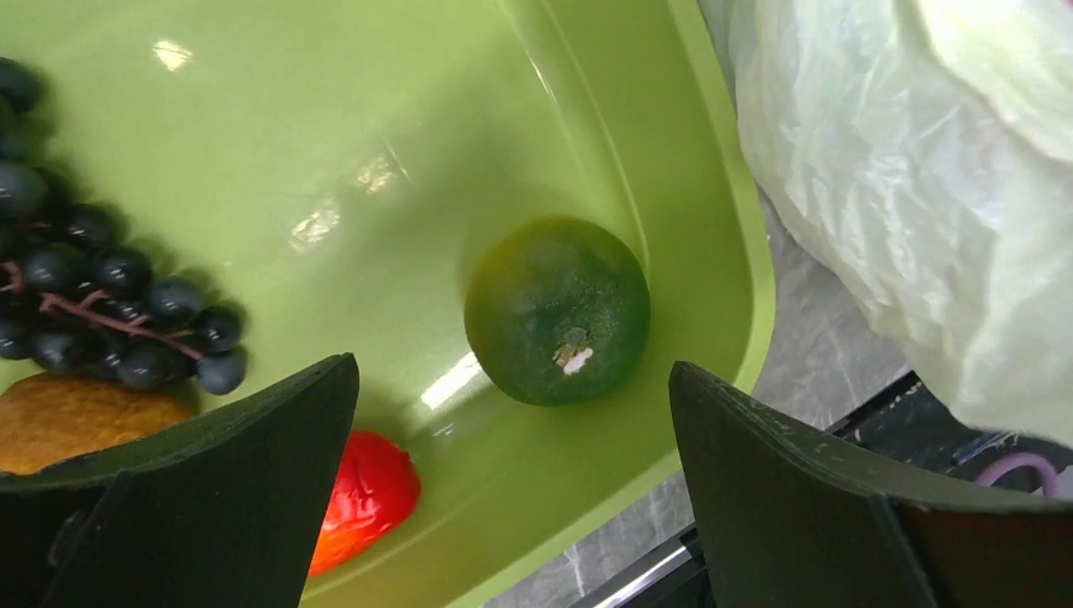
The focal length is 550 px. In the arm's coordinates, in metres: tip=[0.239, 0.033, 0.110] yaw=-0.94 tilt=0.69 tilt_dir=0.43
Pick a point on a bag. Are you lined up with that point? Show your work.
Bag: pixel (904, 95)
Where the gripper would land, going straight down: (496, 327)
Offset right in the picture ≈ 0.086 m
Offset up in the picture ≈ 0.071 m
Picture right, in the arm's axes = (cos(yaw), sin(yaw)) = (cos(-0.94), sin(-0.94)) = (0.590, -0.808)
Picture up, in the arm's axes = (-sin(yaw), cos(yaw)) = (0.808, 0.590)
Move = offset right × picture right + offset up × picture up = 0.086 × (0.590, -0.808) + 0.071 × (0.808, 0.590) = (0.108, -0.028) m
New position = tip + move = (0.239, 0.033) + (0.108, -0.028) = (0.347, 0.005) m
Distance to move = √(0.108² + (-0.028)²) = 0.112 m
Lined up (within 0.02 m)? 0.112 ≥ 0.02, so no
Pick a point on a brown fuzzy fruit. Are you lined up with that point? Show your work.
Brown fuzzy fruit: pixel (68, 417)
Where the gripper would land, going straight down: (496, 327)
Offset right in the picture ≈ -0.148 m
Offset up in the picture ≈ -0.030 m
Picture right, in the arm's axes = (cos(yaw), sin(yaw)) = (cos(-0.94), sin(-0.94)) = (0.590, -0.808)
Picture up, in the arm's axes = (-sin(yaw), cos(yaw)) = (0.808, 0.590)
Move = offset right × picture right + offset up × picture up = -0.148 × (0.590, -0.808) + (-0.030) × (0.808, 0.590) = (-0.112, 0.102) m
New position = tip + move = (0.239, 0.033) + (-0.112, 0.102) = (0.127, 0.135) m
Distance to move = √((-0.112)² + 0.102²) = 0.151 m
Lined up (within 0.02 m)? 0.151 ≥ 0.02, so no
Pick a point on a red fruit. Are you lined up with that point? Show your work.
Red fruit: pixel (377, 484)
Where the gripper would land, going straight down: (496, 327)
Offset right in the picture ≈ -0.045 m
Offset up in the picture ≈ -0.063 m
Picture right, in the arm's axes = (cos(yaw), sin(yaw)) = (cos(-0.94), sin(-0.94)) = (0.590, -0.808)
Picture up, in the arm's axes = (-sin(yaw), cos(yaw)) = (0.808, 0.590)
Move = offset right × picture right + offset up × picture up = -0.045 × (0.590, -0.808) + (-0.063) × (0.808, 0.590) = (-0.077, -0.001) m
New position = tip + move = (0.239, 0.033) + (-0.077, -0.001) = (0.162, 0.032) m
Distance to move = √((-0.077)² + (-0.001)²) = 0.077 m
Lined up (within 0.02 m)? 0.077 ≥ 0.02, so no
